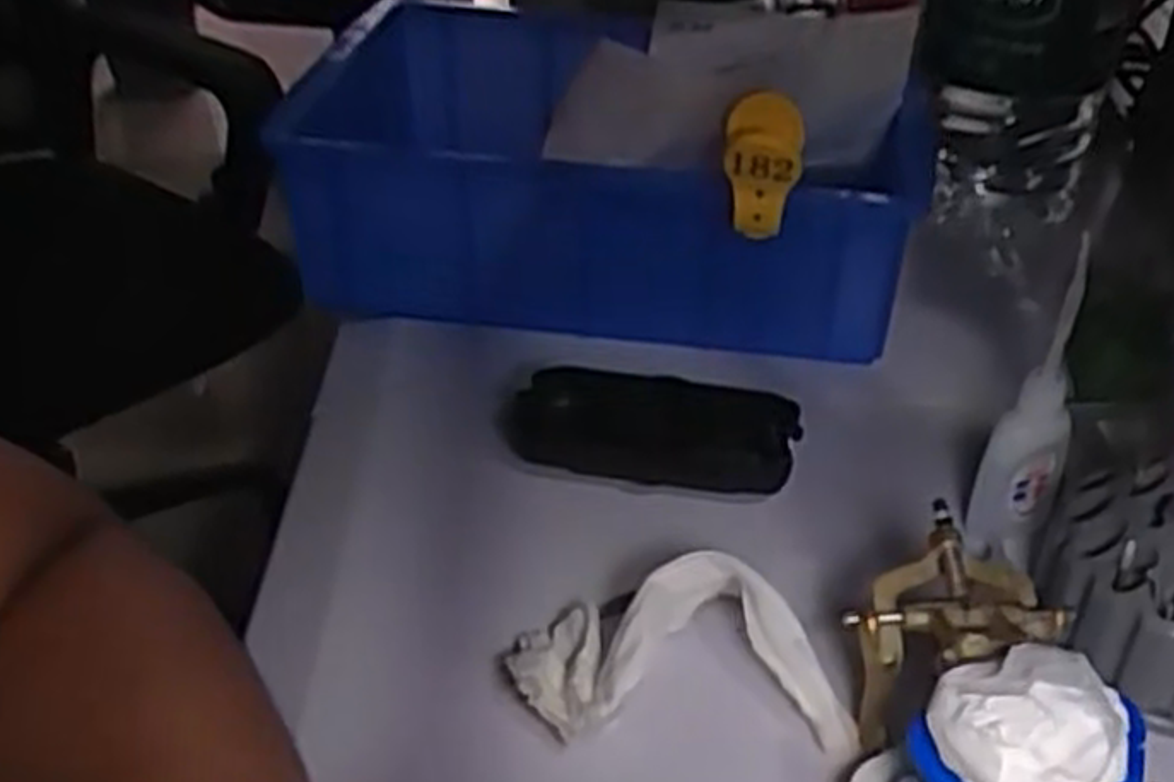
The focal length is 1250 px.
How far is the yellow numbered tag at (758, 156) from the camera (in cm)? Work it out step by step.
Opposite edges: (767, 91), (757, 241)
Actual size: about 6.3 cm
Size in the image = sqrt((767 - 757)^2 + (241 - 91)^2) = 150 px
Distance from the camera = focal length * actual size / size in the image = 1250 * 6.3 / 150 = 52.5 cm
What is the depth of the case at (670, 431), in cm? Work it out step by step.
Opposite edges: (504, 406), (794, 454)
Actual size: about 12.2 cm
Size in the image = sqrt((794 - 504)^2 + (454 - 406)^2) = 294 px
Distance from the camera = focal length * actual size / size in the image = 1250 * 12.2 / 294 = 51.9 cm
